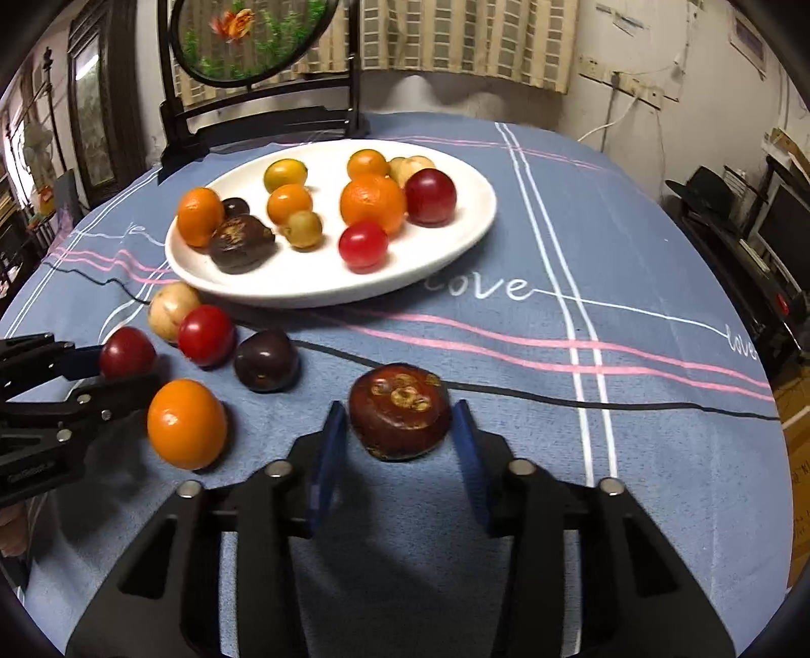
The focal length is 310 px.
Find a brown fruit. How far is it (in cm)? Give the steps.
Location: (398, 403)
Edges: (352, 423), (448, 399)
Size in the image = sqrt((448 - 352)**2 + (423 - 399)**2) = 99 px
Actual size ~ 3.9 cm
Distance from the camera = focal length * actual size / size in the image = 310 * 3.9 / 99 = 12.2 cm
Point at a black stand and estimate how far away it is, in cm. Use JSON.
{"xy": [184, 147], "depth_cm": 38.9}
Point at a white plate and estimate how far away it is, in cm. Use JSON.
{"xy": [293, 279], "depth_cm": 18.3}
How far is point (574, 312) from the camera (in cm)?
16.2
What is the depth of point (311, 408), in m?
0.132
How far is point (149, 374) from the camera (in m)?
0.119
